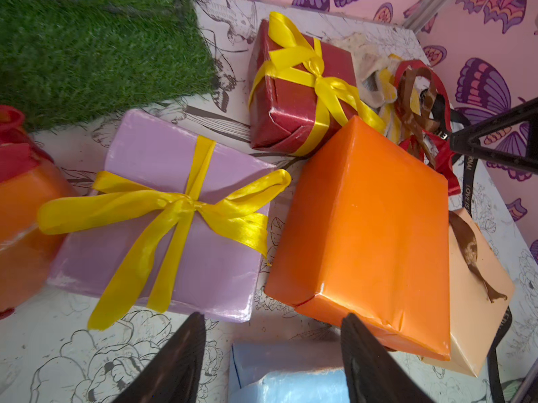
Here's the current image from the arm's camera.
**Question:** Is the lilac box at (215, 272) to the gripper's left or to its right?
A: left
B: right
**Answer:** A

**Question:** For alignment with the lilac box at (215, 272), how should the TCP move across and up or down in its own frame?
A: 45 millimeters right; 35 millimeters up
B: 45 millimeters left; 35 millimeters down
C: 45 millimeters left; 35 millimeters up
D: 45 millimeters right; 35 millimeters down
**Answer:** B

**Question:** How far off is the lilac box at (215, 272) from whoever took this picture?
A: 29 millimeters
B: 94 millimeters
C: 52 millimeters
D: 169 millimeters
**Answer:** D

